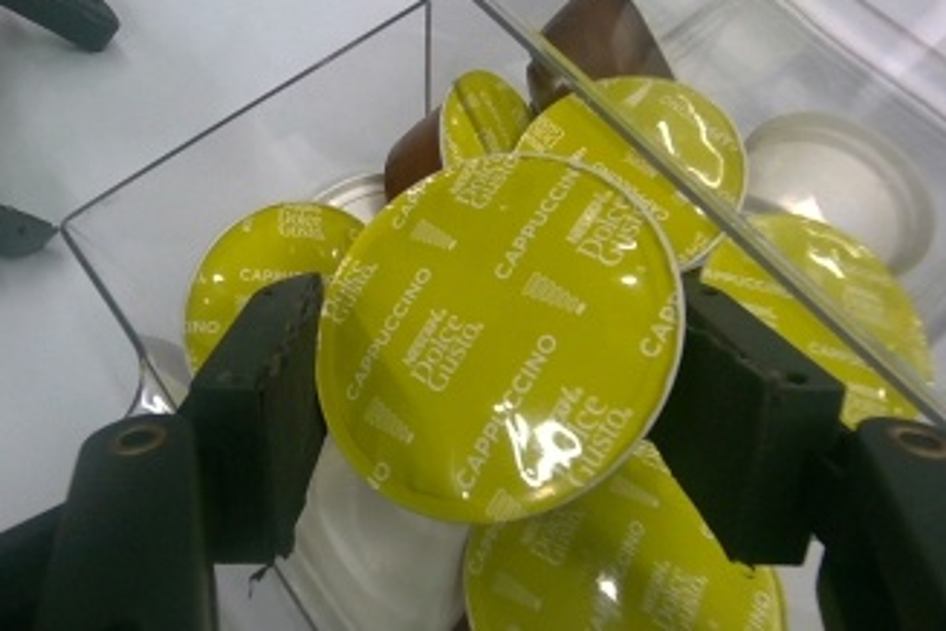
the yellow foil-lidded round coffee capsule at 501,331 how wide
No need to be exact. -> 4 centimeters
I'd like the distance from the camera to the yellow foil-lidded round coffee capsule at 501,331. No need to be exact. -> 7 centimeters
